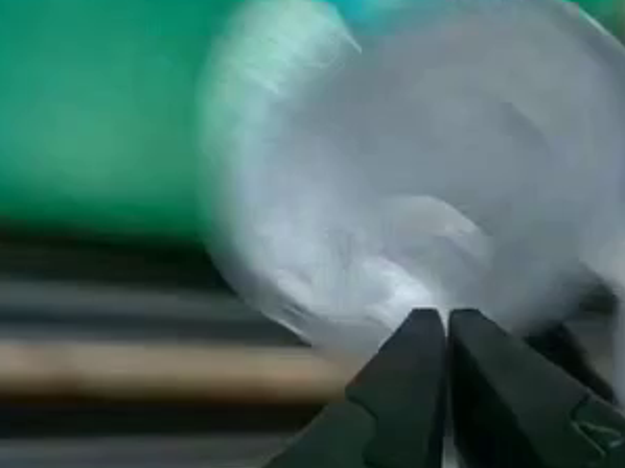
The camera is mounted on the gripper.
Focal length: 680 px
Comparing the surface at (7, 425) with the blurred silver tin at (421, 128), the nearer to the camera is the blurred silver tin at (421, 128).
Comparing the surface at (180, 69) with the surface at (197, 341), the nearer to the camera is the surface at (180, 69).
Comparing the surface at (210, 15) with the surface at (389, 9), the nearer to the camera is the surface at (389, 9).
Comparing the surface at (107, 364) with the surface at (40, 47), the nearer to the camera is the surface at (40, 47).
A straight line from the surface at (107, 364) to the blurred silver tin at (421, 128) would be 106 mm long.
A string stretched from the surface at (40, 47) to the surface at (389, 9) would measure 67 mm.
The surface at (7, 425) and the surface at (180, 69) are 105 mm apart.
